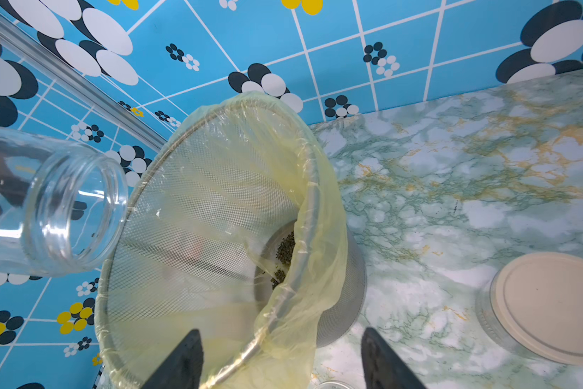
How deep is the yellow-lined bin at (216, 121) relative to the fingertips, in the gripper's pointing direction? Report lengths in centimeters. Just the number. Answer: 23.6
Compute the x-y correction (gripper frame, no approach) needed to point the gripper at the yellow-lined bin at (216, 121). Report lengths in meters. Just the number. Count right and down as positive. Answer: (-0.073, -0.048)
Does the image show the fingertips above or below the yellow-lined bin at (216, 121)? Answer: below
